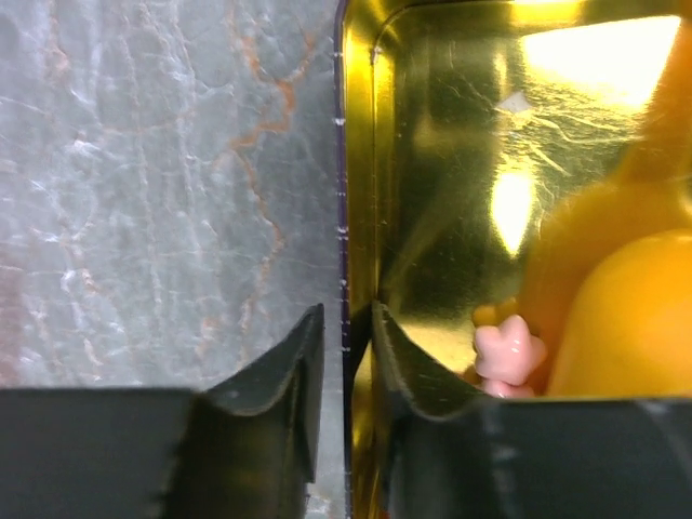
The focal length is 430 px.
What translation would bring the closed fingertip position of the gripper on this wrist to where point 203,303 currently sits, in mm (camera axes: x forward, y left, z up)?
(24, 59, 1)

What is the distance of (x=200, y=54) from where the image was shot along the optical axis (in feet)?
0.450

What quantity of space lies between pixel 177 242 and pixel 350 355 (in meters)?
0.084

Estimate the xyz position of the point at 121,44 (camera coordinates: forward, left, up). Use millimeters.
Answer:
(141, 77, 73)

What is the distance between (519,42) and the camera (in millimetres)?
118

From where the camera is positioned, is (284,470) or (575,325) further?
(575,325)

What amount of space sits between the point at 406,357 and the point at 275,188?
0.264 feet

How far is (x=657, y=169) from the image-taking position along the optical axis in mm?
120

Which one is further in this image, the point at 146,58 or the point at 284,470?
the point at 146,58

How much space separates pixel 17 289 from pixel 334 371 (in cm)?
14.9

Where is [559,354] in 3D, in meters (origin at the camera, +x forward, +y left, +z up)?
(0.138, -0.068, -0.031)

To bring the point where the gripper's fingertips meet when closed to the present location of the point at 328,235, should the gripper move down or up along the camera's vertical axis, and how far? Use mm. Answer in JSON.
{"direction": "up", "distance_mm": 28}

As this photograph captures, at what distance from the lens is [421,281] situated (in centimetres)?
14.5

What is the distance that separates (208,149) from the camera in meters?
0.148

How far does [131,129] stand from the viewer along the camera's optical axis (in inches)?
5.95

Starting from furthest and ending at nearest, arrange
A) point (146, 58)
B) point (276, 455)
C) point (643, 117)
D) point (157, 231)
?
point (157, 231)
point (146, 58)
point (643, 117)
point (276, 455)

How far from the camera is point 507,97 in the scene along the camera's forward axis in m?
0.123

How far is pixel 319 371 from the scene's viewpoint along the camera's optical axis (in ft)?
0.498

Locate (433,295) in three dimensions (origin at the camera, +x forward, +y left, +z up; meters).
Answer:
(0.146, -0.028, -0.012)

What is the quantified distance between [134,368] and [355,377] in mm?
118

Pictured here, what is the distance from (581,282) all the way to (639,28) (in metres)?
0.072

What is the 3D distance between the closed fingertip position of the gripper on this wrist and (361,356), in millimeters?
18

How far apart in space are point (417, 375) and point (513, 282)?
0.067 m

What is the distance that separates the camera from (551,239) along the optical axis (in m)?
0.131

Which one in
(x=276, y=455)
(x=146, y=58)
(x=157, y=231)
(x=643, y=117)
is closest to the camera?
(x=276, y=455)

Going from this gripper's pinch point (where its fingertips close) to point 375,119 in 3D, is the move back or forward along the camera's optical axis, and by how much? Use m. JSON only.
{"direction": "back", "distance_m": 0.018}

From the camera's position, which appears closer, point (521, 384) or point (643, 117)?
point (643, 117)
